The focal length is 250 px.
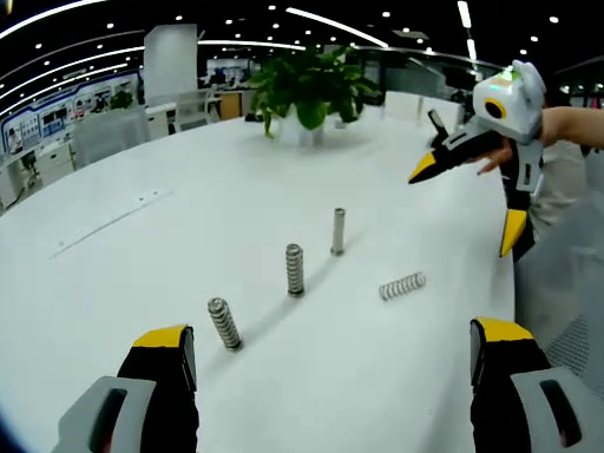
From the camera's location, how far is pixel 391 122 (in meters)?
1.144

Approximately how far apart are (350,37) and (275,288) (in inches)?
263.98

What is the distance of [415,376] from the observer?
16.2 centimetres

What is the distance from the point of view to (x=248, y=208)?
39.6 cm

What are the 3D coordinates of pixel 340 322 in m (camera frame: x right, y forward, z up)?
(0.034, 0.218, -0.089)

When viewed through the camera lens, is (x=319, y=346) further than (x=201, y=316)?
No

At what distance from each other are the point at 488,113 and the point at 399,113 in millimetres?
1250

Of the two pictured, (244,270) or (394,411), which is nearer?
(394,411)

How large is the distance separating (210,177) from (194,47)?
5560 mm

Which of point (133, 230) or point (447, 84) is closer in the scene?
point (133, 230)

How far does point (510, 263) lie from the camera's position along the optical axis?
257 millimetres

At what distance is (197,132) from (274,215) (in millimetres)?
774

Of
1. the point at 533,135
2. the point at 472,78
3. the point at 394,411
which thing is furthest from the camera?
the point at 472,78

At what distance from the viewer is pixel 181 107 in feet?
8.070

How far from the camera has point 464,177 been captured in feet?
1.712

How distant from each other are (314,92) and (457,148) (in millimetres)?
424

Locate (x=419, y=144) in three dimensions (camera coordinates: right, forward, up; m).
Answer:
(0.402, 0.761, 0.282)

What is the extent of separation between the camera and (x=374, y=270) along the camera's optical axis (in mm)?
273

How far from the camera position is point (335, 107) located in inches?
24.78

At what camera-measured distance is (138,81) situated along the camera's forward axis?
13.721ft

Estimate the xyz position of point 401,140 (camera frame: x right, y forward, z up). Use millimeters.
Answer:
(347, 793, 300)

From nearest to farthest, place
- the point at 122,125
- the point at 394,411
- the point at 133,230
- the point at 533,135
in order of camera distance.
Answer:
the point at 394,411, the point at 533,135, the point at 133,230, the point at 122,125

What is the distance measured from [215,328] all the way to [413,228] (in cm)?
29.2
